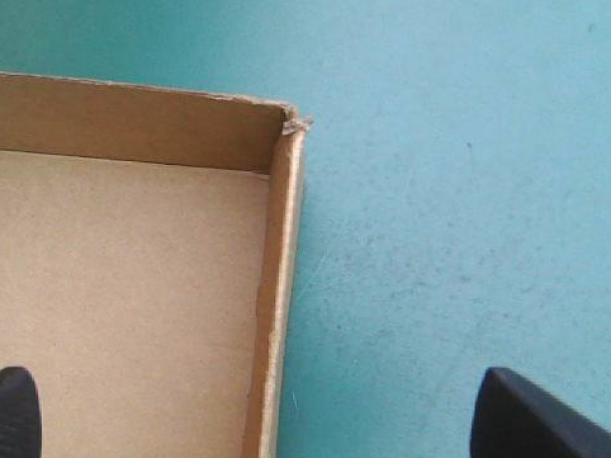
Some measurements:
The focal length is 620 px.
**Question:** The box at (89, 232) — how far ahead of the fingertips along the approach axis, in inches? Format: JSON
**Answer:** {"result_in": 8.4}

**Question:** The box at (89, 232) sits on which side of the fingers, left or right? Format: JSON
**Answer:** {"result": "left"}

